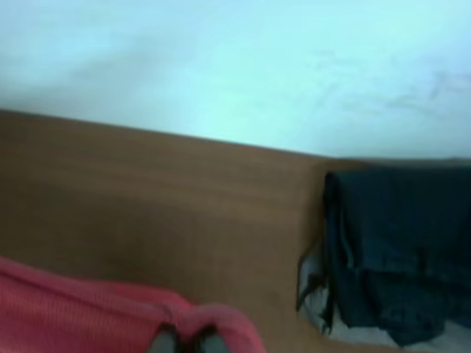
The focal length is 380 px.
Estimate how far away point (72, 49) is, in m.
0.598
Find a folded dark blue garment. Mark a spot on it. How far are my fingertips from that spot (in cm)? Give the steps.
Where the fingertips would meet: at (185, 343), depth ≈ 9.5 cm
Folded dark blue garment: at (430, 257), depth ≈ 48.2 cm
Ahead = object depth − fingertip depth = 48.2 − 9.5 = 38.7 cm
Right of the fingertips ≈ 31.2 cm
Down from the fingertips ≈ 3.4 cm
Distance = √(ahead² + right² + down²) = √(38.7² + 31.2² + 3.4²) = 49.8 cm
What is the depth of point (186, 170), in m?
0.665
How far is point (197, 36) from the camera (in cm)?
52.0
